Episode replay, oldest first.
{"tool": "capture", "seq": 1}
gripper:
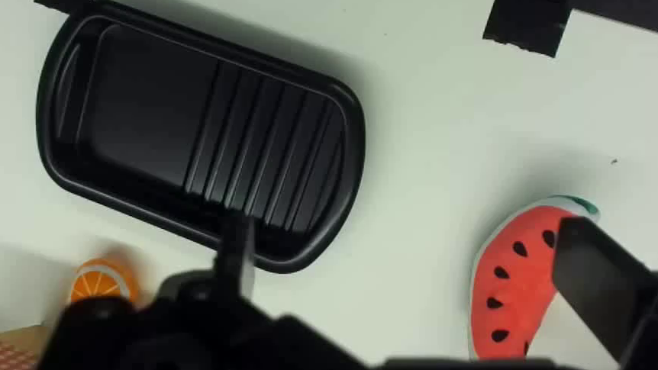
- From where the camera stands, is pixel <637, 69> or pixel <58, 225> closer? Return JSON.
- {"estimate": "pixel <637, 69>"}
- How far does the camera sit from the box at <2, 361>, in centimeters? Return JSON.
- {"estimate_cm": 40.8}
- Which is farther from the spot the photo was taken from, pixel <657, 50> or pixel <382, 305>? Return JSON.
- {"estimate": "pixel <382, 305>"}
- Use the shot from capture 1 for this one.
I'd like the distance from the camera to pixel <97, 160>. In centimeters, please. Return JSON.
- {"estimate_cm": 45.6}
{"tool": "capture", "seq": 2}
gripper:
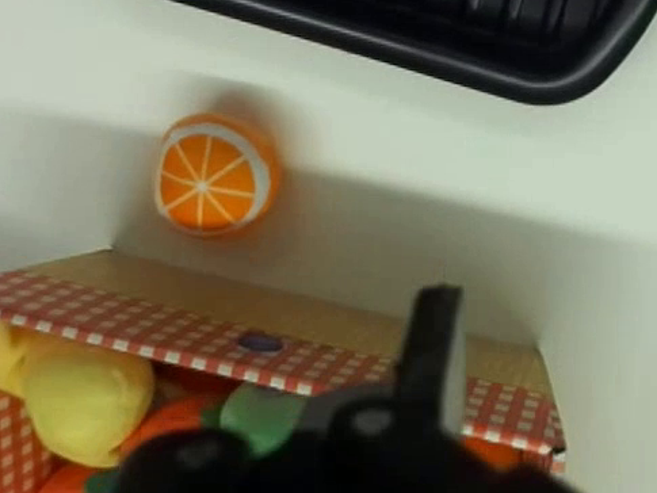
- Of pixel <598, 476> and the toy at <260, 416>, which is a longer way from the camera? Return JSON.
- {"estimate": "pixel <598, 476>"}
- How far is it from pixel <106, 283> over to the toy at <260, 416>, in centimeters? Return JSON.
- {"estimate_cm": 11.0}
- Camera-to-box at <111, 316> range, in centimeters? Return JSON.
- {"estimate_cm": 43.4}
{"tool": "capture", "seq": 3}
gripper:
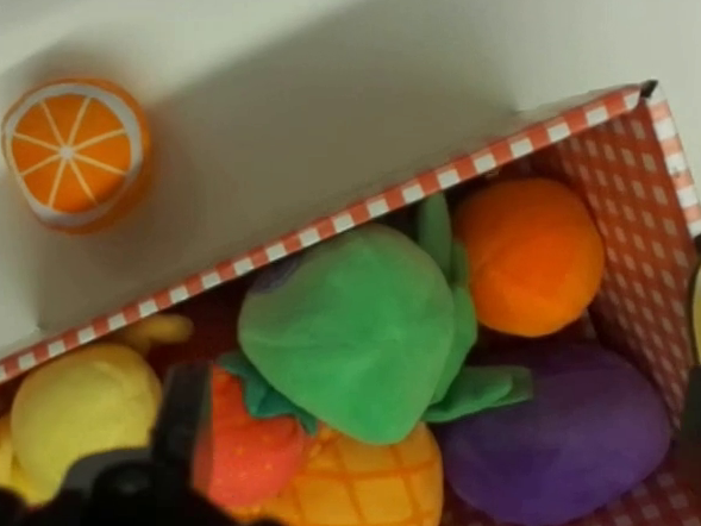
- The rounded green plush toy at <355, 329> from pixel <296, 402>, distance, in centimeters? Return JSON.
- {"estimate_cm": 3.2}
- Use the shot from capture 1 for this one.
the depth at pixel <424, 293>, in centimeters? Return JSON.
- {"estimate_cm": 44.0}
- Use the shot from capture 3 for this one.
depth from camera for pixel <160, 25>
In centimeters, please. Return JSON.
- {"estimate_cm": 32.0}
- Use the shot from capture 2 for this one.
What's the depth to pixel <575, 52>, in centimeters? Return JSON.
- {"estimate_cm": 38.2}
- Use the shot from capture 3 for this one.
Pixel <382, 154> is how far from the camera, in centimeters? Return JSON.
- {"estimate_cm": 34.3}
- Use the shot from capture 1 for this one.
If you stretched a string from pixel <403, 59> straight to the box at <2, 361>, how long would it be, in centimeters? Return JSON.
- {"estimate_cm": 37.0}
